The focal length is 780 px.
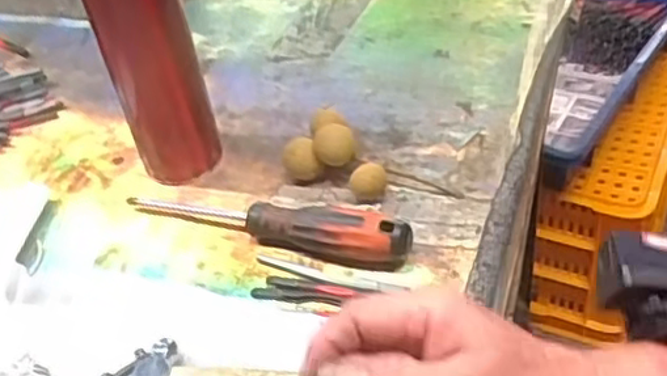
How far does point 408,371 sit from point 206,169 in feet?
1.036

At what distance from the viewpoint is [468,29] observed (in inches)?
26.79

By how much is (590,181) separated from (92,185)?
61.3 cm

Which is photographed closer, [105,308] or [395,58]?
[105,308]

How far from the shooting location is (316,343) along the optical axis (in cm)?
31.7

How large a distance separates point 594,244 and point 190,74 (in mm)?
627

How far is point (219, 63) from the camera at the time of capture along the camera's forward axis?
702 millimetres

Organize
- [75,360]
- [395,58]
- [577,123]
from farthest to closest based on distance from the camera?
[577,123] → [395,58] → [75,360]

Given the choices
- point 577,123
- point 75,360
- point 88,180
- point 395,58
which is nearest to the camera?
point 75,360

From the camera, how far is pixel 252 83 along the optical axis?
0.668 metres

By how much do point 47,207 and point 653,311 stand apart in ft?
1.402

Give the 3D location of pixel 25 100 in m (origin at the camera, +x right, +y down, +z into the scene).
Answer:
(-0.258, -0.074, 0.667)

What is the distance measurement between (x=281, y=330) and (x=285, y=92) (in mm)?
251

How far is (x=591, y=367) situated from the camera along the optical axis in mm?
310

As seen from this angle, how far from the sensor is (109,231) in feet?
1.783

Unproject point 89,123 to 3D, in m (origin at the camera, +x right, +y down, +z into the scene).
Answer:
(-0.199, -0.053, 0.649)

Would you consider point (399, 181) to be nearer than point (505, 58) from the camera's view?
Yes

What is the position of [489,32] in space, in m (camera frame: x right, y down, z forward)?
(0.136, -0.136, 0.675)

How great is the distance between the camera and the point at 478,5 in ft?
2.325

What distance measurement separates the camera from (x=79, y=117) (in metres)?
0.656

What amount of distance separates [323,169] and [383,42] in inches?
7.62

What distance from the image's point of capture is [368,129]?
596 mm

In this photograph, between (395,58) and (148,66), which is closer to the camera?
(148,66)
